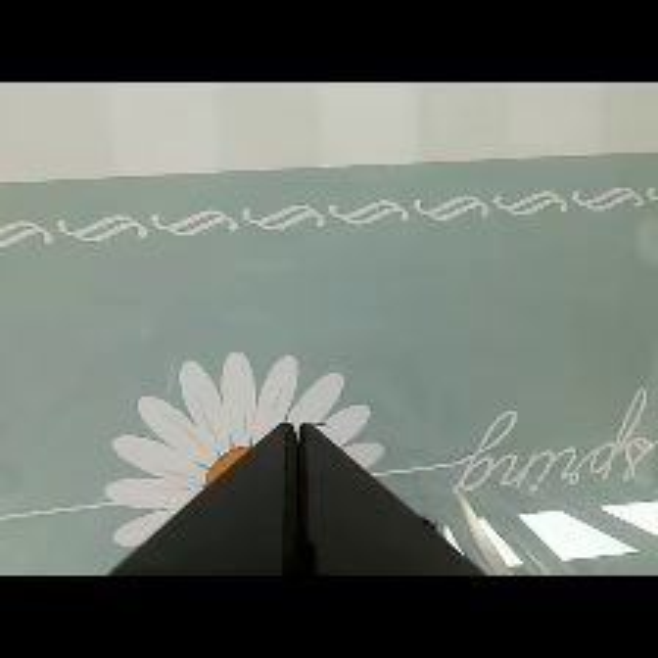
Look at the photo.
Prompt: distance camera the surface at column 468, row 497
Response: 32.2 cm

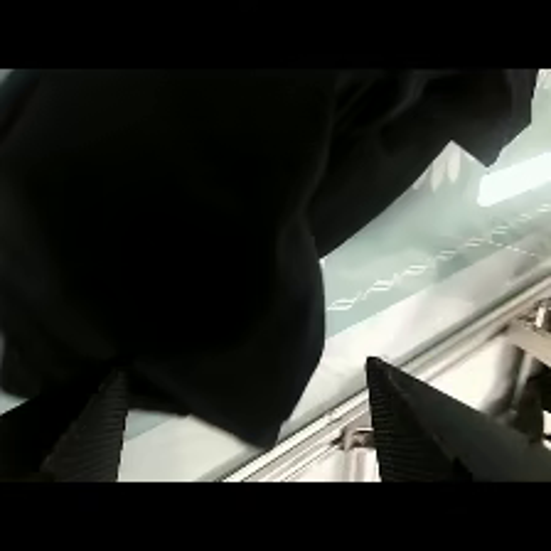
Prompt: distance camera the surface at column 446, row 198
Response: 38.4 cm

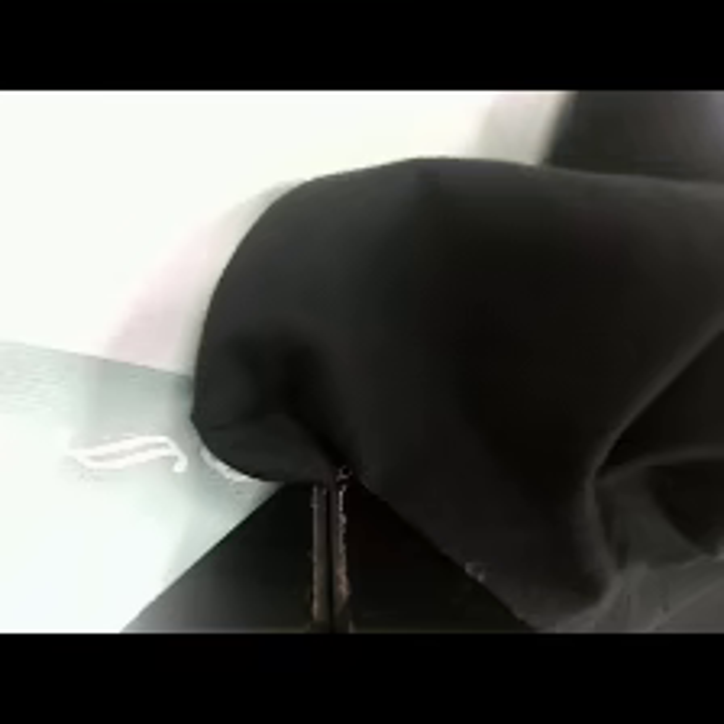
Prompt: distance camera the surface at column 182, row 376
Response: 16.7 cm

